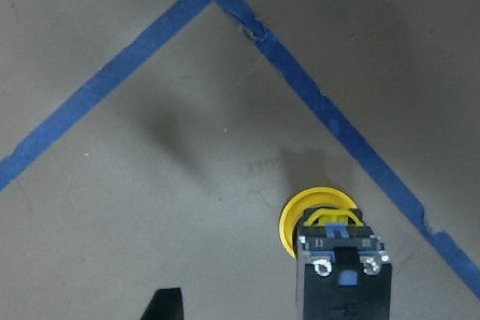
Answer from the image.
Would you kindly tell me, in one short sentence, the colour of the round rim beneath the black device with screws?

The round rim is yellow.

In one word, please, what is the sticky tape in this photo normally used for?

Masking

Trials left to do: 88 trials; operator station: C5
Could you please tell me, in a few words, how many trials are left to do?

88 trials left

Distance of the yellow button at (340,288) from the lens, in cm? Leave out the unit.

16

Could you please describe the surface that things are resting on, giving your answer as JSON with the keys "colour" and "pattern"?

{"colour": "grey", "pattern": "mostly plain"}

